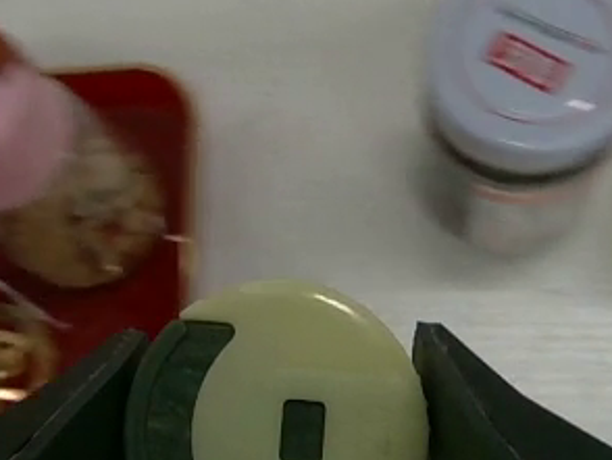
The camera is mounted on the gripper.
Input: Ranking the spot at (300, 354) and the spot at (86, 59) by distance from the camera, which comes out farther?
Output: the spot at (86, 59)
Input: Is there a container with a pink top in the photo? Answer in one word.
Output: Yes
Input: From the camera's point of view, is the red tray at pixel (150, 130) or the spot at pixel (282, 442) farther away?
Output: the red tray
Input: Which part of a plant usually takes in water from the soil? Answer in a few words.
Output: The roots
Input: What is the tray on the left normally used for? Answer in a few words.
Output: Holding or carrying items
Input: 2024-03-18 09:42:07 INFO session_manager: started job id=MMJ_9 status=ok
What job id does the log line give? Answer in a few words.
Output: MMJ_9
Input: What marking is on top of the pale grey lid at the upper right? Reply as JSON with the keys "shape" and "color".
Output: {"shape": "rectangle", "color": "red"}
